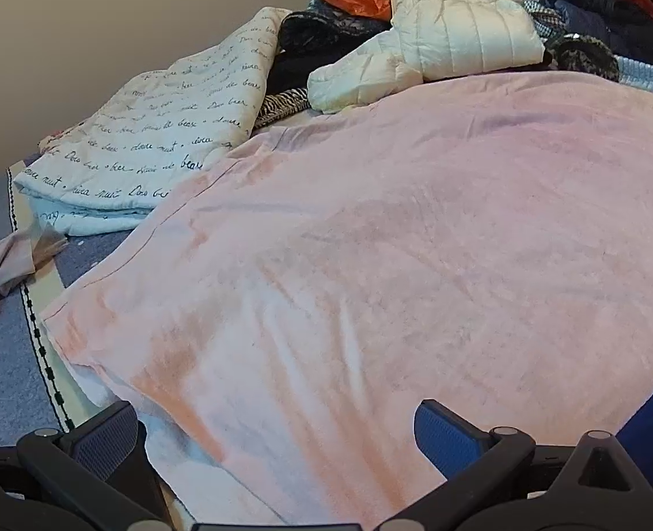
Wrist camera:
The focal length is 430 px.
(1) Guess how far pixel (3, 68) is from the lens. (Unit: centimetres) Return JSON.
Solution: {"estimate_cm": 123.9}
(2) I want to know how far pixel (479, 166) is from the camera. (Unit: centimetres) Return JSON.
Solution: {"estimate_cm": 43.6}
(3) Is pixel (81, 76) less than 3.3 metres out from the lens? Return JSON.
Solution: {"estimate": true}
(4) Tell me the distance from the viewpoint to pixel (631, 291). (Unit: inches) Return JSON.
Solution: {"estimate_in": 10.9}
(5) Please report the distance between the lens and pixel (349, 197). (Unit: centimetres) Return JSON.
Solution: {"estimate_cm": 40.2}
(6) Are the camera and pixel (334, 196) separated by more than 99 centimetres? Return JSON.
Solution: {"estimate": false}
